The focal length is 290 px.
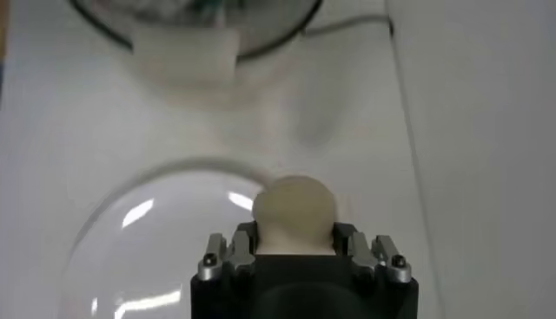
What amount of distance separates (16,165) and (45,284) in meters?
0.153

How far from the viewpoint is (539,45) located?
26.8 centimetres

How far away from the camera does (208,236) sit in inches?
14.86

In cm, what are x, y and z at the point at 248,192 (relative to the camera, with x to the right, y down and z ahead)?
(-4.5, 4.4, 38.9)

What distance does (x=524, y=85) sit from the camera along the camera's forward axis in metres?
0.283

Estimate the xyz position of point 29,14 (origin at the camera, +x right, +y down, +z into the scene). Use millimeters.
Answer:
(-347, -203, 392)

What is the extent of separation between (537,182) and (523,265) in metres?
0.094

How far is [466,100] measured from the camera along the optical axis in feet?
1.165

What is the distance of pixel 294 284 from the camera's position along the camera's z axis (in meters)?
0.133

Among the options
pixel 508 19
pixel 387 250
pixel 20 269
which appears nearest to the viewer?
pixel 387 250

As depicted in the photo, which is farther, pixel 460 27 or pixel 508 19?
pixel 460 27

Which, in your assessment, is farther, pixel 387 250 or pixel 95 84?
pixel 95 84

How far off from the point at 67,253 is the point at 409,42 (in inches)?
22.62

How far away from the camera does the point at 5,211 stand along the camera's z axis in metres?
0.345

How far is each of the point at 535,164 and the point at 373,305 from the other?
265 mm

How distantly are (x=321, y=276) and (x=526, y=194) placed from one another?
27.5 cm

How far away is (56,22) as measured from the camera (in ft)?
1.296

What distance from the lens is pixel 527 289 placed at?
0.983ft

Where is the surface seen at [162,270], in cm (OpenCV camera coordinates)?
(-15.1, 14.1, 36.1)

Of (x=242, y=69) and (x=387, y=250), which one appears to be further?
(x=242, y=69)

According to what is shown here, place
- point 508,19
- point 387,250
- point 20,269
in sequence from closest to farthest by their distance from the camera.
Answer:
point 387,250, point 508,19, point 20,269

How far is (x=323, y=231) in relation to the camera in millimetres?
210

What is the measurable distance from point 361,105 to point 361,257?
0.334 meters
